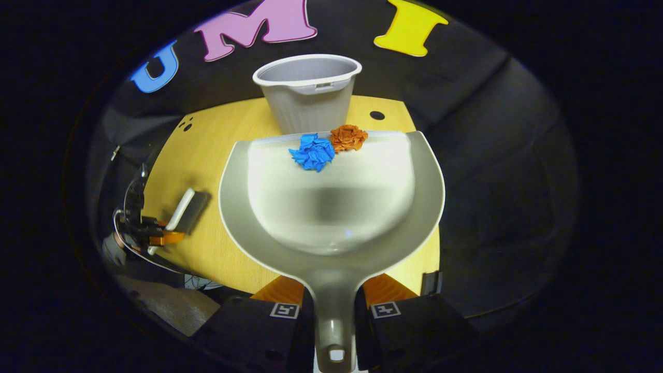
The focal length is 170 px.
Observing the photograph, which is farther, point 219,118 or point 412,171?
point 219,118

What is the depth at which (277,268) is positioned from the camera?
0.354 feet

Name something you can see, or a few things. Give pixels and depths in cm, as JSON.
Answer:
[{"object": "blue paper ball", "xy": [313, 152], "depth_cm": 17.4}, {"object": "white dustpan", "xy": [331, 217], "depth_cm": 16.3}, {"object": "white ribbed garbage bin", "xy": [308, 93], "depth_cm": 22.9}, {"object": "orange paper ball", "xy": [348, 137], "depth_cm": 17.3}]

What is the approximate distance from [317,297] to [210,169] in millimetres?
562

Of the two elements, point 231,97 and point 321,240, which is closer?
point 321,240

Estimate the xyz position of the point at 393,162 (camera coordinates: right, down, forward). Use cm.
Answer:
(6.8, -3.6, 17.3)

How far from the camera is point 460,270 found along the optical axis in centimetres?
50.6

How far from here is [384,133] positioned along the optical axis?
17.6 centimetres

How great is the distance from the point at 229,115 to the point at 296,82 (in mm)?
556

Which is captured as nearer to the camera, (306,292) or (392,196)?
(306,292)

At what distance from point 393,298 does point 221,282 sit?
0.467 metres

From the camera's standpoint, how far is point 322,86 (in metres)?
0.219

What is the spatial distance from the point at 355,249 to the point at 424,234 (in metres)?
0.066

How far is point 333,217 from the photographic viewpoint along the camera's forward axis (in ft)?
0.536

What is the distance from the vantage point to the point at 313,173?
0.586ft

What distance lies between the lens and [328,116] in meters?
0.317

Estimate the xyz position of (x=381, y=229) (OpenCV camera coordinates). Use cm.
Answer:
(4.8, 4.3, 15.3)

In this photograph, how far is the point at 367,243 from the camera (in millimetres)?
149
